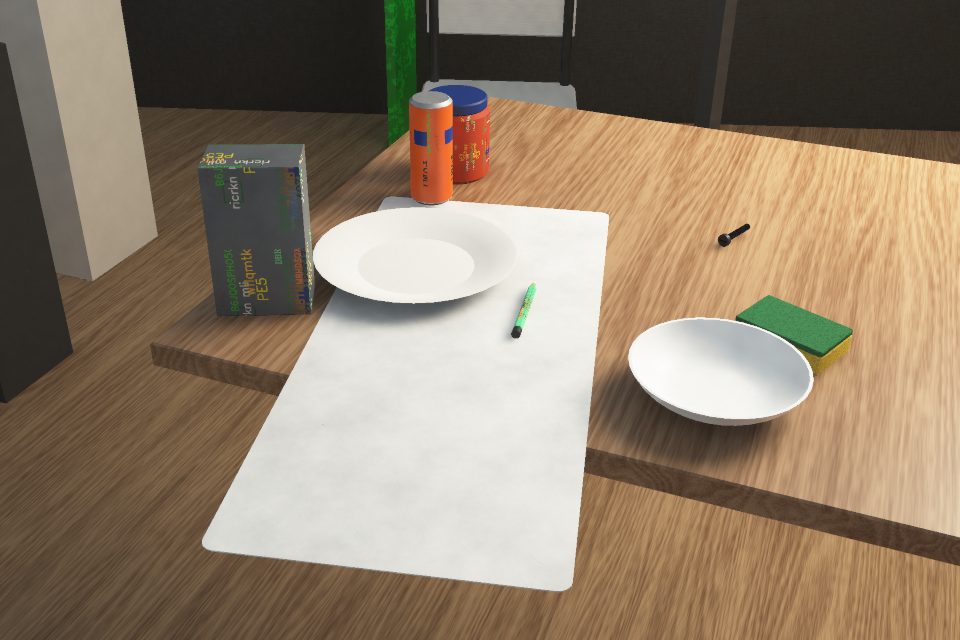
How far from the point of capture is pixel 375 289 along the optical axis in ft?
3.76

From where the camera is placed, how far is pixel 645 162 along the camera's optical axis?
147.9cm

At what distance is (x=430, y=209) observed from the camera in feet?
4.22

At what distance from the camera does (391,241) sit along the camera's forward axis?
4.105 ft

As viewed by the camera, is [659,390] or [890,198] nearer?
[659,390]

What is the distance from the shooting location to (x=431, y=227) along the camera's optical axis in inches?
50.00

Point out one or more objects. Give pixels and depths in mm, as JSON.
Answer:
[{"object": "box", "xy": [258, 228], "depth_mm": 1061}, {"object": "bolt", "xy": [727, 238], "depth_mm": 1254}]

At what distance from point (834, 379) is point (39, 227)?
79.06 inches

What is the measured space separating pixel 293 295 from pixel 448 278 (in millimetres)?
176

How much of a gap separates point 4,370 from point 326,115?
1.97 metres

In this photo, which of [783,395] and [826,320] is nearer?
[783,395]

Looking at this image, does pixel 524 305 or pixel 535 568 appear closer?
pixel 535 568

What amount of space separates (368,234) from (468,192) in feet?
0.62

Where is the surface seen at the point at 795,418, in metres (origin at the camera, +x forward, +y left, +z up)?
(0.973, -0.289, -0.090)

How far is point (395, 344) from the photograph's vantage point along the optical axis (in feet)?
3.50

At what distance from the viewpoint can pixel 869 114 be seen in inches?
160.28

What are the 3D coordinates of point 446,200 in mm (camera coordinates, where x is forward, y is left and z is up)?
(1348, 42, 152)

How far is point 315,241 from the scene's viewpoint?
4.133ft
